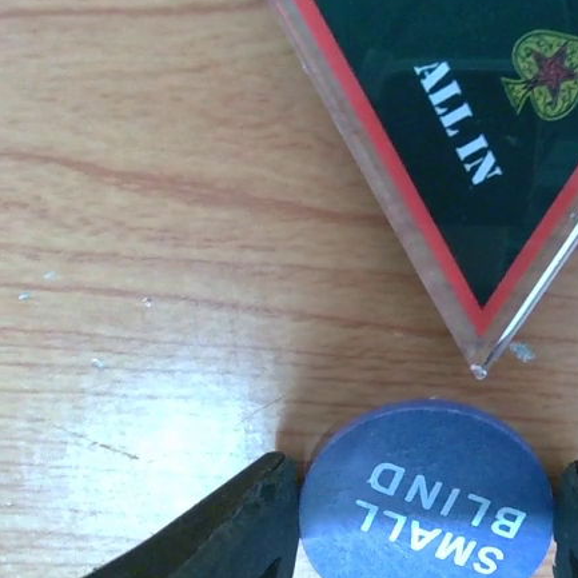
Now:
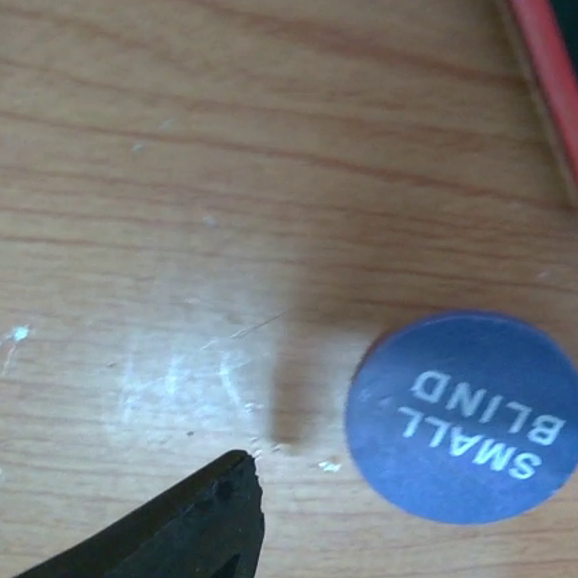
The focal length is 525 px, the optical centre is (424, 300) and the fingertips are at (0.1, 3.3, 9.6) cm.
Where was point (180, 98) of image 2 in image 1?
[63, 251]
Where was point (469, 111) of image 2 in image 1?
[339, 250]
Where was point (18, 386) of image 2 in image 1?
out of view
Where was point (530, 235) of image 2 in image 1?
[415, 362]
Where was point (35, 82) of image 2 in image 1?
out of view
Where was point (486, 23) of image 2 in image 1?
[344, 170]
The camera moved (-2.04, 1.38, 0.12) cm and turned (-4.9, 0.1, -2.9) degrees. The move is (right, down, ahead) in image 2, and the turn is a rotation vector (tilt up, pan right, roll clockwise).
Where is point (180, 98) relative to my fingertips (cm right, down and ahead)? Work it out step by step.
In image 1: (63, 251)
Lens distortion: small
Without the rotation = (63, 251) rotated by (4.9, -0.1, 2.9) degrees = (61, 187)
Parallax in x = 61 - 180 = -119 px
Pixels from centre = 61 - 424 = -363 px
Depth = (focal length × move right - pixels from centre × move ahead) / parallax = (525 × (-2.04) - (-363) × 0.12) / (-119) = (-1071 - (-43.56)) / (-119) = -1027.44 / (-119) = 8.6 cm
Right of the camera = (x - centre x) × depth / focal length = (180 - 424) × 8.6 / 525 = -4.0 cm
Down from the camera = (y - centre y) × depth / focal length = (98 - 300) × 8.6 / 525 = -3.3 cm
Offset = (right, down, depth) - fingertips = (-4.0, -3.3, 8.6) - (0.1, 3.3, 9.6) = (-4.1, -6.6, -1.0) cm
Between the fingers? no
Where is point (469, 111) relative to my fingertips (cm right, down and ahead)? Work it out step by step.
In image 1: (339, 250)
Lens distortion: small
Without the rotation = (339, 250) rotated by (4.9, -0.1, 2.9) degrees = (341, 200)
Parallax in x = 341 - 469 = -128 px
Pixels from centre = 341 - 424 = -83 px
Depth = (focal length × move right - pixels from centre × move ahead) / parallax = (525 × (-2.04) - (-83) × 0.12) / (-128) = (-1071 - (-9.96)) / (-128) = -1061.04 / (-128) = 8.3 cm
Right of the camera = (x - centre x) × depth / focal length = (469 - 424) × 8.3 / 525 = 0.7 cm
Down from the camera = (y - centre y) × depth / focal length = (111 - 300) × 8.3 / 525 = -3.0 cm
Offset = (right, down, depth) - fingertips = (0.7, -3.0, 8.3) - (0.1, 3.3, 9.6) = (0.6, -6.3, -1.3) cm
Between the fingers? no
